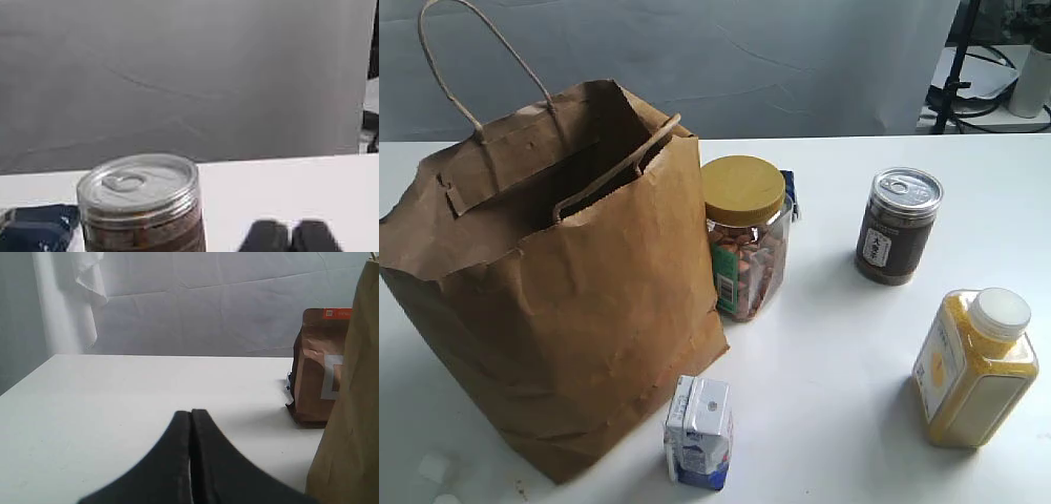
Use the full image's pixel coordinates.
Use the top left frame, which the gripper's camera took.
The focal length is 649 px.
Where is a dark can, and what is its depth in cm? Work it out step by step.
Pixel: (142, 243)
Edge pixels: (86, 251), (204, 239)
Size in pixels = sqrt((204 - 86)^2 + (251 - 239)^2) = 119 px
True size ≈ 7.1 cm
Distance = focal length * true size / size in pixels = 649 * 7.1 / 119 = 38.7 cm
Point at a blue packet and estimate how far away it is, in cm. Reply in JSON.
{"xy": [4, 236], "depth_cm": 54.7}
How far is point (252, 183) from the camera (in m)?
0.664
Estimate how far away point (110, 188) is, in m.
0.390
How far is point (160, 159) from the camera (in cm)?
42.1
